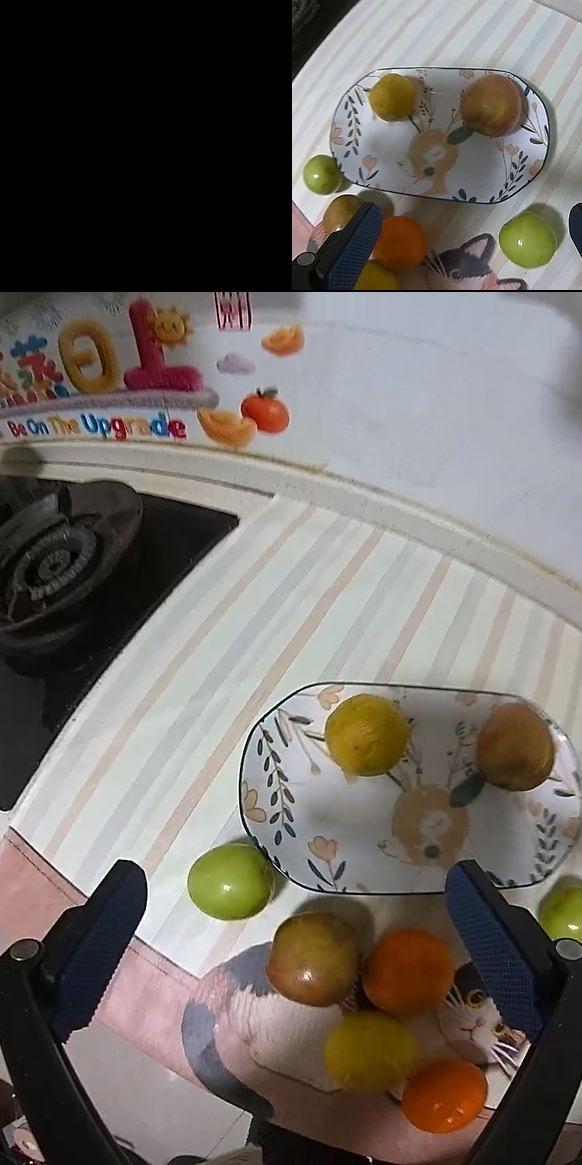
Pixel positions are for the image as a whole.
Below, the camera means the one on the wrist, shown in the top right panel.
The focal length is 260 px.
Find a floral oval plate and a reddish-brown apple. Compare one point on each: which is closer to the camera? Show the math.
Floral oval plate: at (376, 167), depth ≈ 31.2 cm
Reddish-brown apple: at (491, 104), depth ≈ 25.8 cm
Depths: 25.8 < 31.2
Closer to the camera: reddish-brown apple
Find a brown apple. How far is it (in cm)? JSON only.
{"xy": [341, 212], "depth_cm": 25.4}
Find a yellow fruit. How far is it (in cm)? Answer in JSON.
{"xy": [392, 97], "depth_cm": 28.5}
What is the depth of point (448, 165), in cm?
30.5
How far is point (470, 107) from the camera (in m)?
0.264
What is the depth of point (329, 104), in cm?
36.3
